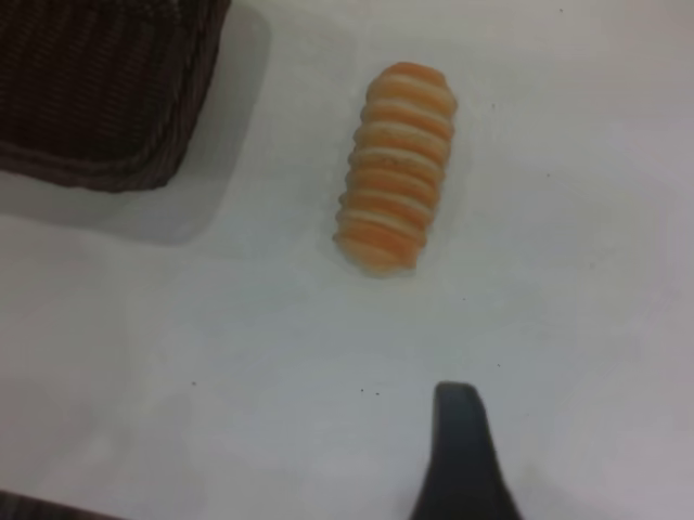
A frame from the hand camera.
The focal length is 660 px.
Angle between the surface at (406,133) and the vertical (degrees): 83
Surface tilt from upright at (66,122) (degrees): 89
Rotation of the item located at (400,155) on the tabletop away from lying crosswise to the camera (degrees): 76
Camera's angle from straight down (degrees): 19
